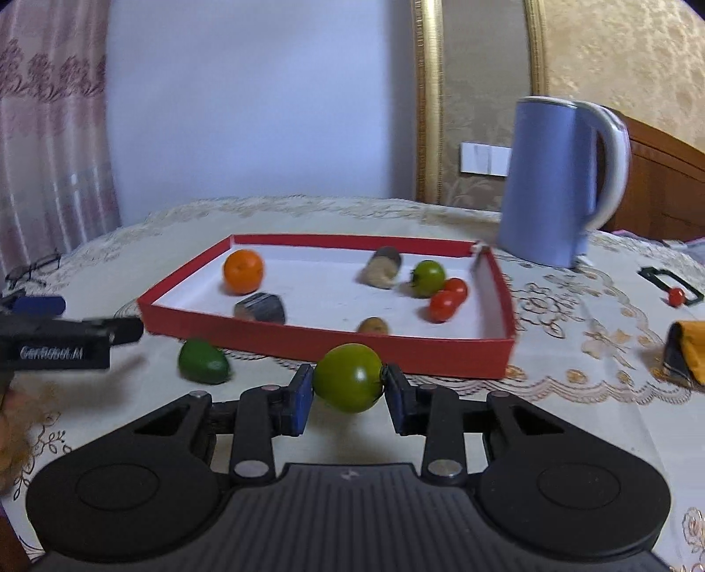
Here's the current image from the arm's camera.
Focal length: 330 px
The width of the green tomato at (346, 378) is 29 mm.
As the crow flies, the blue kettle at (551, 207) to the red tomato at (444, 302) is 243 mm.
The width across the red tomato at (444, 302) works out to 24 mm.
